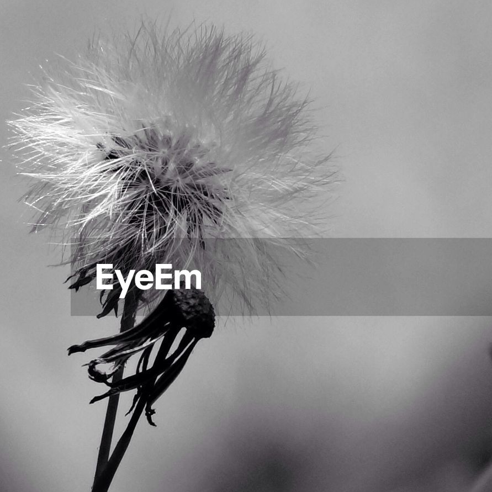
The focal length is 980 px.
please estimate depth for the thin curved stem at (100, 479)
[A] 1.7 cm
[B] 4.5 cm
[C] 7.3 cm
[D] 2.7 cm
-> C
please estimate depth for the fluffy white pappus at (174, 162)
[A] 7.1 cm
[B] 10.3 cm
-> A
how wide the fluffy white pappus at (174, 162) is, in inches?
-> 0.9 in
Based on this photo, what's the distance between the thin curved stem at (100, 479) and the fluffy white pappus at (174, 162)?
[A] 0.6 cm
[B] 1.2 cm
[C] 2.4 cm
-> C
